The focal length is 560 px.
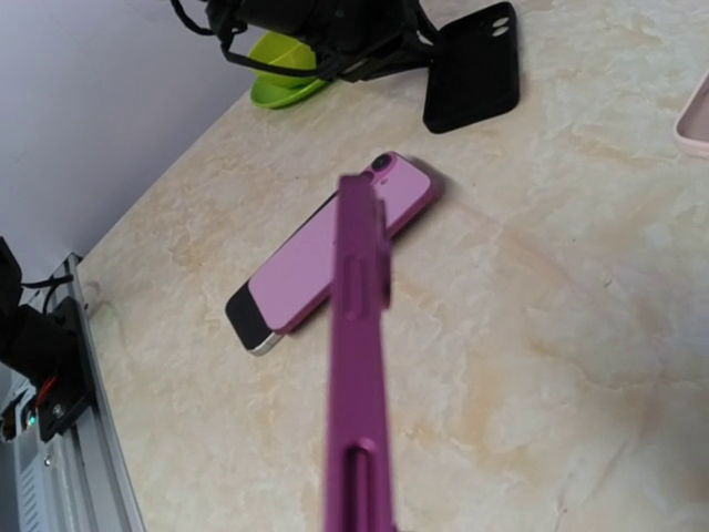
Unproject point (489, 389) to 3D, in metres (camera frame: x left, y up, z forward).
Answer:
(-0.070, -0.061, 0.274)

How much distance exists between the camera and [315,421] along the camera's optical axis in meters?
0.322

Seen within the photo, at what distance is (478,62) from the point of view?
0.441m

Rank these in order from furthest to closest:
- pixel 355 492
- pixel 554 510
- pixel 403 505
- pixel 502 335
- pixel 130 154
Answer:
pixel 130 154
pixel 502 335
pixel 403 505
pixel 554 510
pixel 355 492

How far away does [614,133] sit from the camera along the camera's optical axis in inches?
12.80

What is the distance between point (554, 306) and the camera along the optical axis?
28.1cm

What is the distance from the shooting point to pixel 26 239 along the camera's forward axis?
68.5 cm

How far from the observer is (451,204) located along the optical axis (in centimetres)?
36.8

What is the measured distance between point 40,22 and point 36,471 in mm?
494

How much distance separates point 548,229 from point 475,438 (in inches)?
4.97

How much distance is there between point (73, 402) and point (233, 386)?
0.186m

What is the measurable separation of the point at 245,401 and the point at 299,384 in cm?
4.4

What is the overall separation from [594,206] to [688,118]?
0.080 m

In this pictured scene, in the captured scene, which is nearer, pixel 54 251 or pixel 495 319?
pixel 495 319

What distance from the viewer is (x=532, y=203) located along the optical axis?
330 millimetres

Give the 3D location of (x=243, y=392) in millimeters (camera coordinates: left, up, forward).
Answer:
(71, -85, 370)

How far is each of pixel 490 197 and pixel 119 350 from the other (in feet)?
1.157

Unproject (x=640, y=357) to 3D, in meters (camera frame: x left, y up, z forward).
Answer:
(-0.133, -0.042, 0.239)

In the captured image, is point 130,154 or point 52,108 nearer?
point 52,108

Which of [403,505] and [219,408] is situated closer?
[403,505]

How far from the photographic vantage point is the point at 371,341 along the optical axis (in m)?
0.080

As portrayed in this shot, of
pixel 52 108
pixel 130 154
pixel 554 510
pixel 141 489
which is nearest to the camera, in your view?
pixel 554 510

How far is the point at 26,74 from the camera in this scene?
1.966 feet
